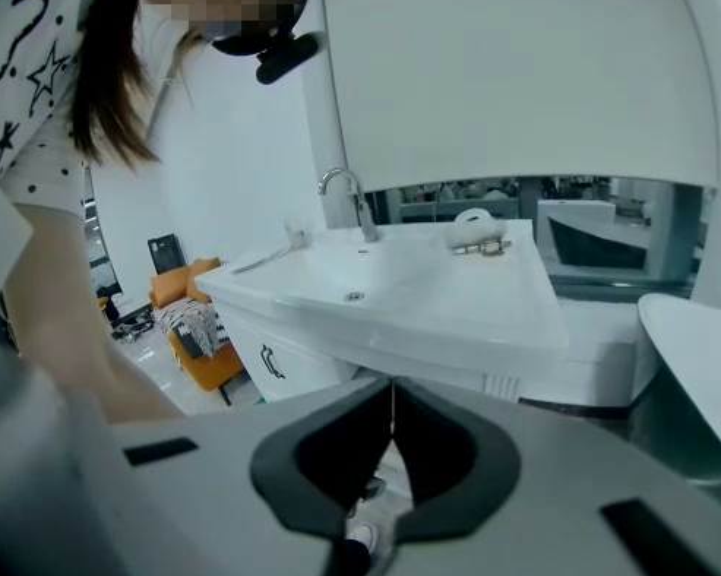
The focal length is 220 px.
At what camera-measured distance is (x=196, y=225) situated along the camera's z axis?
190.4 centimetres

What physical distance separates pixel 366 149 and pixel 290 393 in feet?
3.27

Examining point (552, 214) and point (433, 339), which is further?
point (552, 214)

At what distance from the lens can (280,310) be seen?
1.314 ft

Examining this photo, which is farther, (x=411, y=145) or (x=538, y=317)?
(x=411, y=145)

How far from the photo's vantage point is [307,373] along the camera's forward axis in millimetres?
550

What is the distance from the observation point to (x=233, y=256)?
1623 millimetres

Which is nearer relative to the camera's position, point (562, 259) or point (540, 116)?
point (540, 116)

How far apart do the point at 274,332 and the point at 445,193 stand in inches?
50.34

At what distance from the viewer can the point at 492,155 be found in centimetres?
58.9

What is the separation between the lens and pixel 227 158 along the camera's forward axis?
3.841 ft

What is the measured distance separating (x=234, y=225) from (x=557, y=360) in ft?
5.63

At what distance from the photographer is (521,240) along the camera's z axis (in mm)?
450

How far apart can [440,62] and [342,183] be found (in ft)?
2.17

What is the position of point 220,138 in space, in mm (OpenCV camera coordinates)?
(-942, -923, 1142)

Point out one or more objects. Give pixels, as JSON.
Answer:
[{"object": "basin", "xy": [394, 284]}]

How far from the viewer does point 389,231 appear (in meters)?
0.74

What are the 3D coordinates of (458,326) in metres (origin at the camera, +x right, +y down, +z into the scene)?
(0.108, 0.045, 0.231)
